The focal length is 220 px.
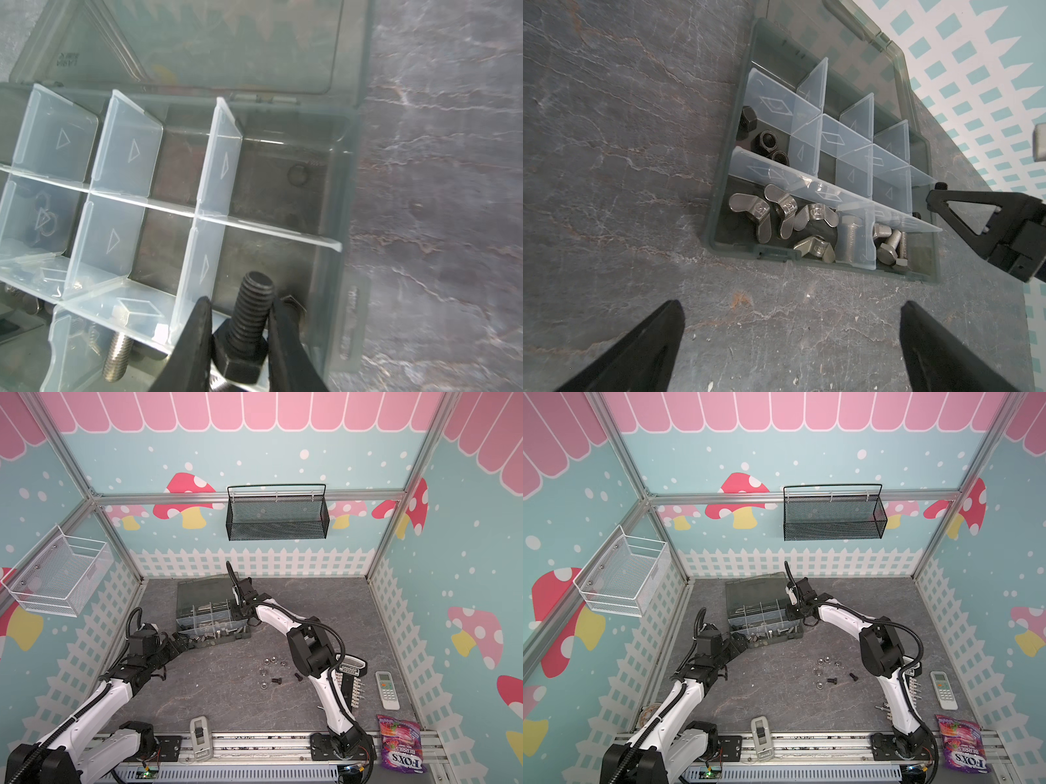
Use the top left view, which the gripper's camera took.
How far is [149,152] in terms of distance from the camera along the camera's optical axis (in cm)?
17.1

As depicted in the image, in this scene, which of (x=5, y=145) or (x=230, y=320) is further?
(x=5, y=145)

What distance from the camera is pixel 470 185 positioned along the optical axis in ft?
0.496

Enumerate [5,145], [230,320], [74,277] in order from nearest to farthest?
[230,320] → [74,277] → [5,145]

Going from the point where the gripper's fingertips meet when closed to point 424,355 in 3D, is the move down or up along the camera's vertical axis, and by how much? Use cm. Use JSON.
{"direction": "down", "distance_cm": 4.2}

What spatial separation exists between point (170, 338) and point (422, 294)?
150 mm

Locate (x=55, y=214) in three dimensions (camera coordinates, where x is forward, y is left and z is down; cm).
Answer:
(17.2, 17.7, 1.5)

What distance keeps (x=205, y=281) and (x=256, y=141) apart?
10.1 cm

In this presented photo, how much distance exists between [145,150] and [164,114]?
0.101 feet

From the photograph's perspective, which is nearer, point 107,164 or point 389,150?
point 107,164

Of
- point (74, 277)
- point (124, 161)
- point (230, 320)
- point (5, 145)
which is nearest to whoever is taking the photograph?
point (230, 320)

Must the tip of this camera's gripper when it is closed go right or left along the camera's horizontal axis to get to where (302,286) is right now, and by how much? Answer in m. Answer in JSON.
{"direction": "right", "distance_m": 0.037}

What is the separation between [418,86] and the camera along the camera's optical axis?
16.2 centimetres

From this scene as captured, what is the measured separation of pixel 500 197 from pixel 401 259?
66mm

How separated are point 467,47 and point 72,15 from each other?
35.5cm

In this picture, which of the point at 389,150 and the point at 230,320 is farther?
the point at 389,150

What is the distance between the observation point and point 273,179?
166 mm

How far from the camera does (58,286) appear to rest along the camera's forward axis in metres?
0.135

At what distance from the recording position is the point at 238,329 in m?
0.078

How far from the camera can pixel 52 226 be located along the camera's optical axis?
6.78 inches

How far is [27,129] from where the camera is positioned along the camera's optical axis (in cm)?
14.1

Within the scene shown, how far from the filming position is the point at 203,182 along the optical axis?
0.378 ft

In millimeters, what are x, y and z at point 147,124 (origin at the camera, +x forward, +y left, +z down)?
(164, 90, -53)

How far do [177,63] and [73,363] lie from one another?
8.89 inches

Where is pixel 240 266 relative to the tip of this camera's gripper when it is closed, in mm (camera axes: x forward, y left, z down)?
(68, 6, 1)

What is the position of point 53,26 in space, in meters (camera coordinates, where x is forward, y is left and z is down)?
(0.201, 0.216, -0.165)

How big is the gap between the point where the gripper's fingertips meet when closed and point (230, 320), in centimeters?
1.9
